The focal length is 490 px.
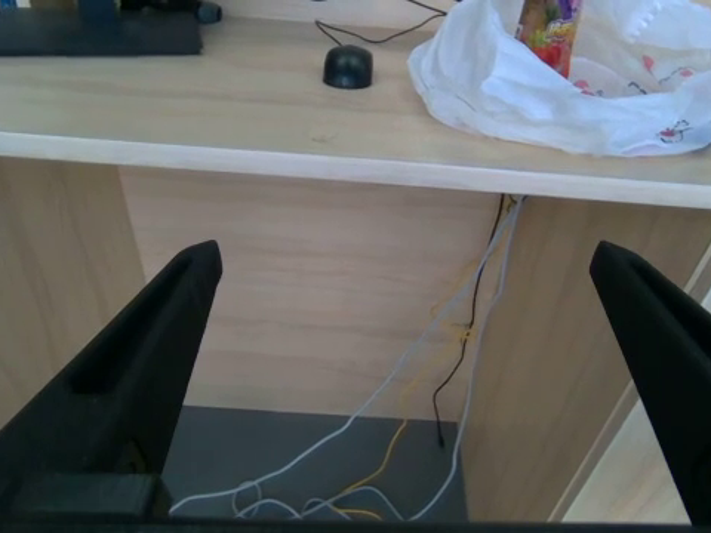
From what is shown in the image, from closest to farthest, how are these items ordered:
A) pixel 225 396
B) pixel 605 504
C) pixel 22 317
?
pixel 605 504 → pixel 22 317 → pixel 225 396

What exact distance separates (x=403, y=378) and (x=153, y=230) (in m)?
0.64

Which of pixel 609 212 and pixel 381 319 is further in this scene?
pixel 381 319

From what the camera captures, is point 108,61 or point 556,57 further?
point 108,61

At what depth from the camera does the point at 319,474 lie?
113.0 cm

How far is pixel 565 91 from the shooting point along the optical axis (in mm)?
314

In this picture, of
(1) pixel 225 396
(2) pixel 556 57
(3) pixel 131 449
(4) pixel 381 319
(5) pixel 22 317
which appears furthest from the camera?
(1) pixel 225 396

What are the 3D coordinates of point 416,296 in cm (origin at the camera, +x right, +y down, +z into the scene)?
(12.7, 6.4, 100.4)

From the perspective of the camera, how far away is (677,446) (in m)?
0.09

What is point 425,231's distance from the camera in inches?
35.68

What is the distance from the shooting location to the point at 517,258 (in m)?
0.85

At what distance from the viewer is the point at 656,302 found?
0.10 metres

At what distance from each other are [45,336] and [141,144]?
1.689ft

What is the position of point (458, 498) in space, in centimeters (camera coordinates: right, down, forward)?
(23.8, 53.9, 109.9)

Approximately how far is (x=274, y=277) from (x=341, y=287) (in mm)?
139

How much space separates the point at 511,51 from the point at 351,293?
0.73 m

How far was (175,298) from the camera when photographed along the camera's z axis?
10.6cm

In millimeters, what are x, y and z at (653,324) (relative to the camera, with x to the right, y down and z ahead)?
(64, 13, 100)

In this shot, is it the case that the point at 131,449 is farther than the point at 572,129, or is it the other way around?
the point at 572,129

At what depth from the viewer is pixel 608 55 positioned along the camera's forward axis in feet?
1.72

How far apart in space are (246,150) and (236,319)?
768 mm

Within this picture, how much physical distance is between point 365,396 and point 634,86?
923 mm

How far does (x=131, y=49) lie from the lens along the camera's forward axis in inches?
21.11
